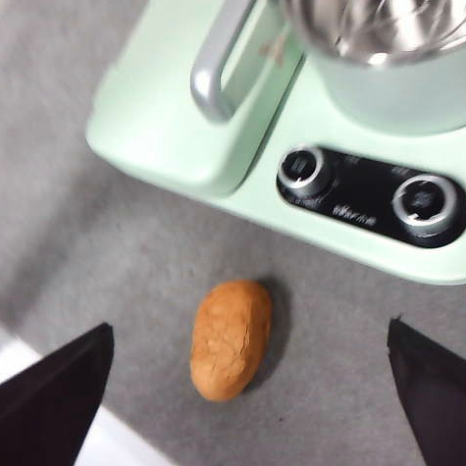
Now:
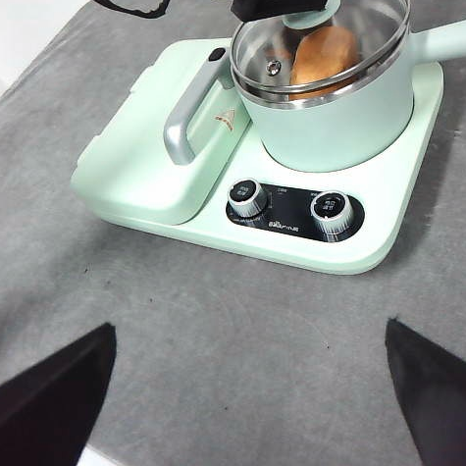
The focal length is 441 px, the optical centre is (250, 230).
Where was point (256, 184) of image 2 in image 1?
[317, 157]
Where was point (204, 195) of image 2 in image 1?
[250, 160]
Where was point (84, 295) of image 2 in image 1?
[120, 260]
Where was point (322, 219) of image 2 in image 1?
[411, 217]
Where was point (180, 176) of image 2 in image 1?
[214, 140]
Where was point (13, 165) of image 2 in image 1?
[30, 84]
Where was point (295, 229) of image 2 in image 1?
[372, 220]
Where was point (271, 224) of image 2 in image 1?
[337, 209]
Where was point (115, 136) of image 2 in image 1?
[135, 70]
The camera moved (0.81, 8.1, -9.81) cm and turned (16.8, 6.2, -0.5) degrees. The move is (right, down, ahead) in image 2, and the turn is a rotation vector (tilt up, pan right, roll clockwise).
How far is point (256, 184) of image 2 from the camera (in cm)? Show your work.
In image 1: (317, 157)
Lens distortion: small
Corrected for the turn = (317, 157) rotated by (-16.8, -6.2, 0.5) degrees = (268, 288)
Shift in y = 288 − 184 = 104 px
Pixels from centre = 288 − 230 = 58 px
Depth = (focal length × move down − pixels from centre × move ahead) ÷ shift = (441 × 8.1 − 58 × (-9.81)) ÷ 104 = (3572.1 − (-568.98)) ÷ 104 = 4141.08 ÷ 104 = 39.8 cm
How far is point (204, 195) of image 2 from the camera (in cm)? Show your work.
In image 1: (250, 160)
Lens distortion: small
Corrected for the turn = (250, 160) rotated by (-16.8, -6.2, 0.5) degrees = (202, 290)
Shift in y = 290 − 195 = 95 px
Pixels from centre = 290 − 230 = 60 px
Depth = (focal length × move down − pixels from centre × move ahead) ÷ shift = (441 × 8.1 − 60 × (-9.81)) ÷ 95 = (3572.1 − (-588.6)) ÷ 95 = 4160.7 ÷ 95 = 43.8 cm
